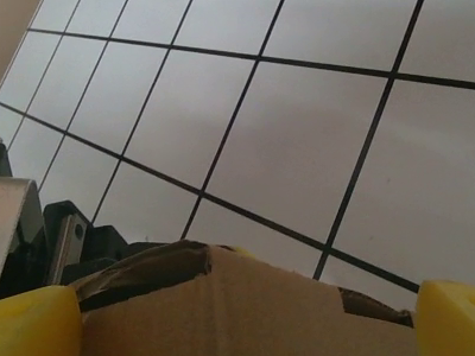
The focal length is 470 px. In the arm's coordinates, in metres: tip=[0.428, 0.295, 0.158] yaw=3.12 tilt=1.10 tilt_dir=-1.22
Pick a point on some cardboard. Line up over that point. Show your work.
Cardboard: at (197, 329)
Spot straight below the gripper: (246, 308)
Error right in the image ~ -0.007 m
Error up in the image ~ -0.004 m
Image right, in the arm's axes = (cos(yaw), sin(yaw)) = (cos(3.12), sin(3.12)) = (-1.000, 0.022)
Image up, in the arm's axes = (-sin(yaw), cos(yaw)) = (-0.022, -1.000)
Move = error right * image right + error up * image up = -0.007 * (-1.000, 0.022) + (-0.004) * (-0.022, -1.000) = (0.007, 0.004) m
Target = tip + move = (0.428, 0.295) + (0.007, 0.004) = (0.435, 0.299) m
Distance to move = sqrt(0.007**2 + 0.004**2) = 0.008 m
Lined up to begin with (within 0.02 m)? 0.008 < 0.02, so yes
